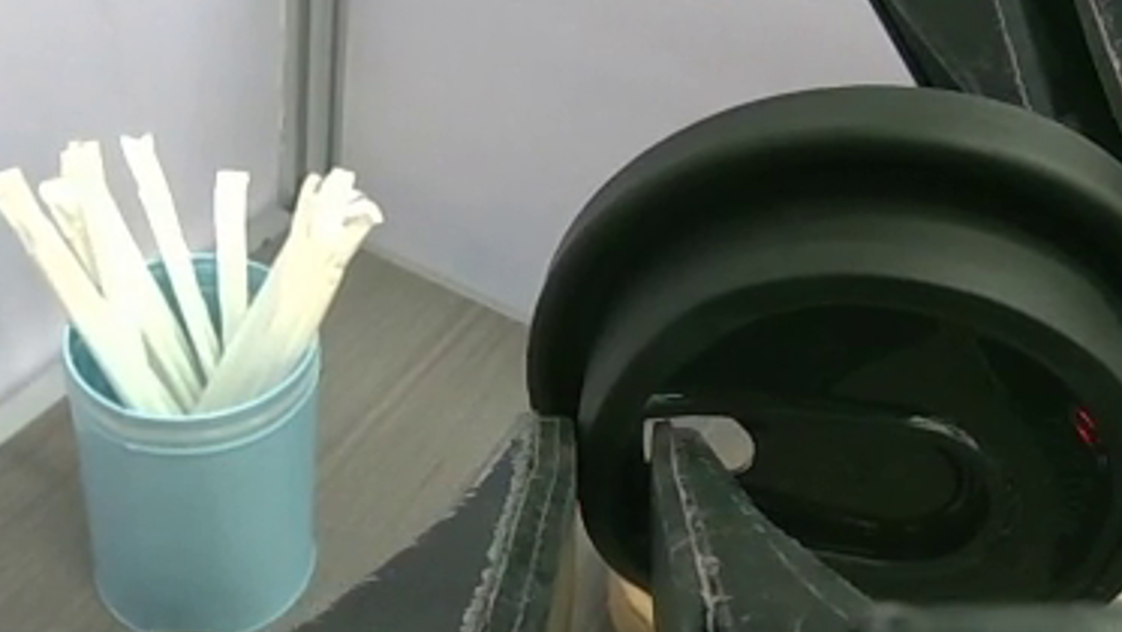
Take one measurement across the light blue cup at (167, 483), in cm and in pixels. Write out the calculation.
True span ~ 10.0 cm
Opposite edges: (81, 480), (312, 488)
Span in pixels = sqrt((312 - 81)**2 + (488 - 480)**2) = 231 px
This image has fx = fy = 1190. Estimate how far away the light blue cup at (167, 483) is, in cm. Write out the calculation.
Distance from the camera = focal length * true span / span in pixels = 1190 * 10.0 / 231 = 51.5 cm
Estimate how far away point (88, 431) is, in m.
0.49
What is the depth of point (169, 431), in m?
0.48
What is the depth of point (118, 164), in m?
0.69
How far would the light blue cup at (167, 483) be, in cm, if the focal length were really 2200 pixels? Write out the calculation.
Distance from the camera = focal length * true span / span in pixels = 2200 * 10.0 / 231 = 95.2 cm
